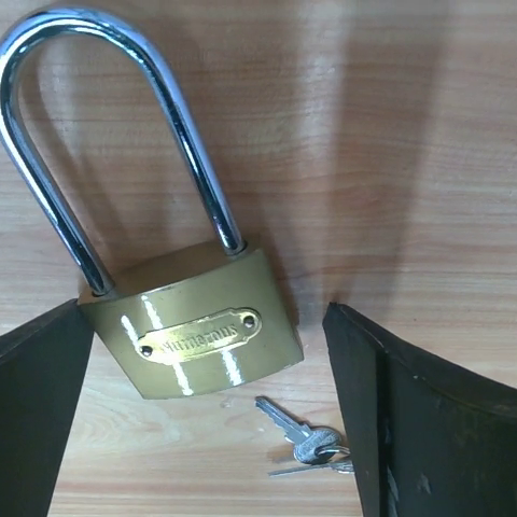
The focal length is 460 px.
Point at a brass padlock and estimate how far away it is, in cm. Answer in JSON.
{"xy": [193, 325], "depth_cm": 13.2}
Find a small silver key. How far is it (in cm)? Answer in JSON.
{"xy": [310, 438], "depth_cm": 18.4}
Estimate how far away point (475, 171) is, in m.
0.122
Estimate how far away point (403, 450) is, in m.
0.083
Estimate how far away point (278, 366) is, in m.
0.143
